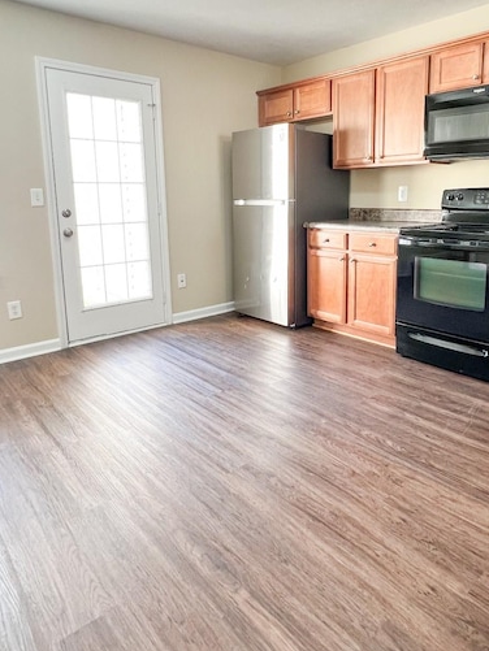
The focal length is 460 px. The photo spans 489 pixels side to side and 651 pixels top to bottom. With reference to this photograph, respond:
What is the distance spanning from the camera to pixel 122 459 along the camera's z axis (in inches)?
87.4

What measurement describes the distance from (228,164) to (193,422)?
273 centimetres

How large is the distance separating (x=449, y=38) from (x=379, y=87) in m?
0.60

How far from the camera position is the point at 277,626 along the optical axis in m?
1.37

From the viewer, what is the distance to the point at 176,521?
5.91ft

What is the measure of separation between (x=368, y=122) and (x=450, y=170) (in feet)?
2.45

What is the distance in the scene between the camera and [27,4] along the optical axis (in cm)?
303

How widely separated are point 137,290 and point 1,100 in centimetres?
169

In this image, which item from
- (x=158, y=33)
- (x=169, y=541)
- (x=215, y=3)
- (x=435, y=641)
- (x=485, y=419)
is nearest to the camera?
(x=435, y=641)

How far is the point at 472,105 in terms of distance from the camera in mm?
2685

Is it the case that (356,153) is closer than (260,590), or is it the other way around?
(260,590)

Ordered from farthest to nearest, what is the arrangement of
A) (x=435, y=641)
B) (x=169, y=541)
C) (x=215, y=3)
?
(x=215, y=3)
(x=169, y=541)
(x=435, y=641)

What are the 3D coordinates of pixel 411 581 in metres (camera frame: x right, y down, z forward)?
(0.52, 0.76, 1.46)

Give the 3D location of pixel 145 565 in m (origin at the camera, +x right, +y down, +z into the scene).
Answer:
(-0.30, 0.74, 1.62)

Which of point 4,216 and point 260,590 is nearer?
point 260,590

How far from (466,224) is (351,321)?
115cm

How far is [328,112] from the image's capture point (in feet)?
12.0

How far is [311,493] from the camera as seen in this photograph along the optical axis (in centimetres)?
188

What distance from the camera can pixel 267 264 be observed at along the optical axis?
4.01 meters

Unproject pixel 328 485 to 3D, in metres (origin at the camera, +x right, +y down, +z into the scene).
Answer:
(0.35, 0.62, 1.92)

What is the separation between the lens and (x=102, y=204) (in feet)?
12.0

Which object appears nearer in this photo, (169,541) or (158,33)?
(169,541)

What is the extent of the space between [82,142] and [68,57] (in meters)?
0.61
